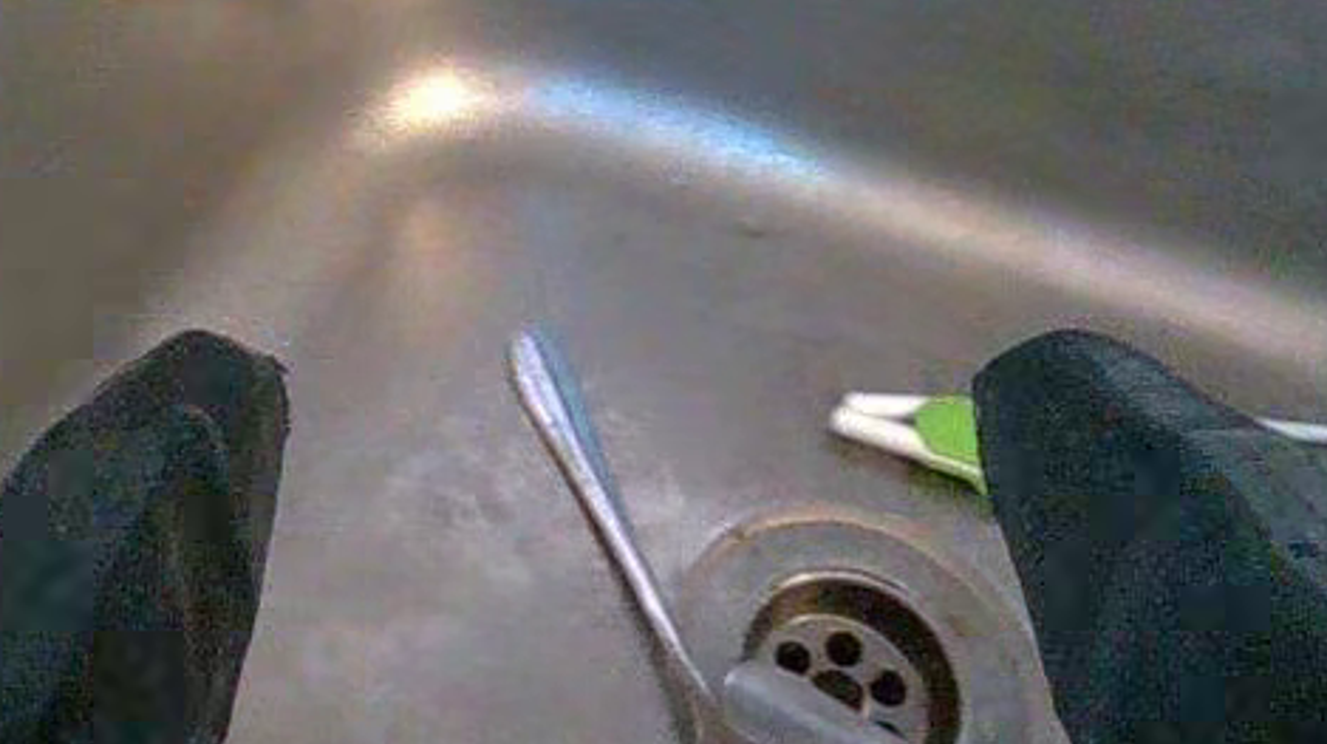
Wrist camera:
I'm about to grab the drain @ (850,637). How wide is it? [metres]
Roughly 0.030 metres.
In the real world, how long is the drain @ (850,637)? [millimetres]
It measures roughly 48 millimetres.
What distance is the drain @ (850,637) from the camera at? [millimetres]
Roughly 270 millimetres.
